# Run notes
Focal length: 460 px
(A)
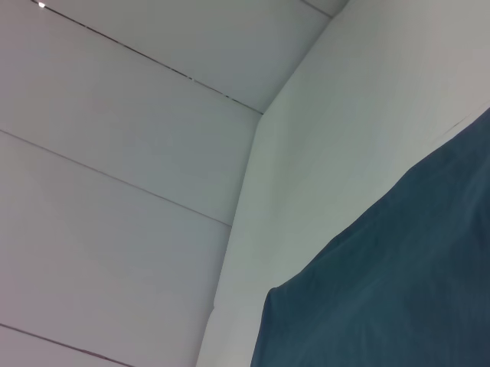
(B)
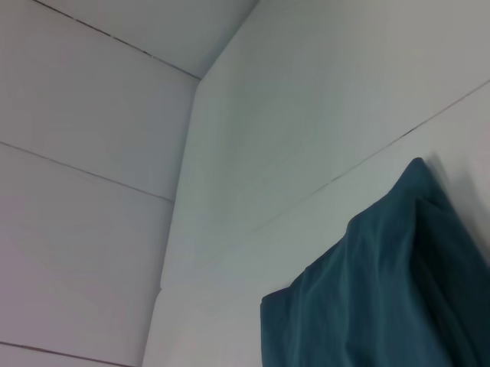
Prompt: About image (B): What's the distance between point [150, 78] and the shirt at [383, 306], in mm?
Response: 1022 mm

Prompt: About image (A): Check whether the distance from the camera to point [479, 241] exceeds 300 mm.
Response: Yes

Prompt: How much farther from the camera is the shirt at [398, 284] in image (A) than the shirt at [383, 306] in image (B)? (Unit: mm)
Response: 102 mm

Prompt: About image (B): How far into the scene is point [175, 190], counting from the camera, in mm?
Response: 1141 mm

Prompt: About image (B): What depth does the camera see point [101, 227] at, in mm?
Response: 1010 mm

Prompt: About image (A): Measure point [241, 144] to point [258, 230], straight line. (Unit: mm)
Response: 412 mm

